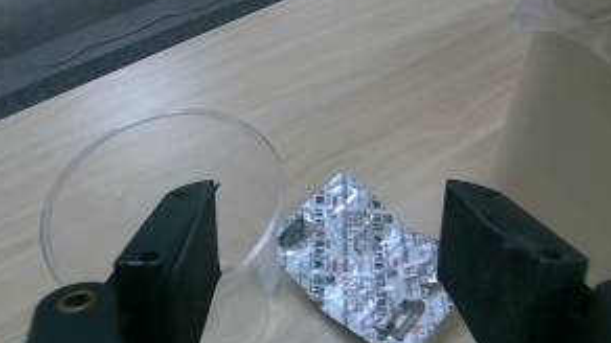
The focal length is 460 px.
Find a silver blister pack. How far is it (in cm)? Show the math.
Location: (367, 268)
Opposite edges: (294, 212), (440, 321)
Size in pixels = √((440 − 294)² + (321 − 212)²) = 182 px
True size ≈ 7.8 cm
Depth = focal length × true size / size in pixels = 460 × 7.8 / 182 = 19.7 cm
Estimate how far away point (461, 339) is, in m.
0.189
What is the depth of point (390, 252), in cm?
20.6
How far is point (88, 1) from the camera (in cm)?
161.6
